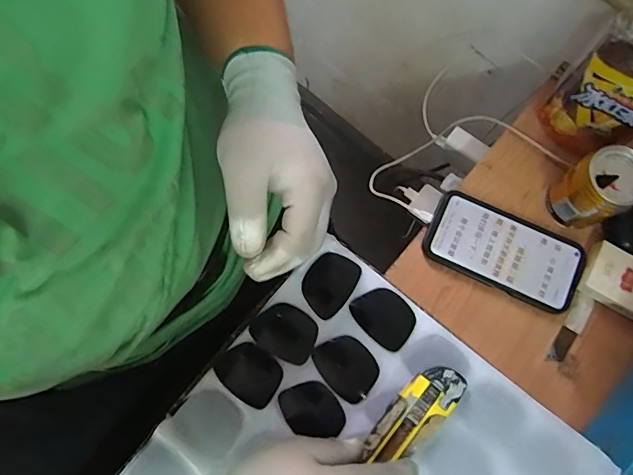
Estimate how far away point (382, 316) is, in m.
0.389
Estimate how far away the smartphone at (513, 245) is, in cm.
48.3
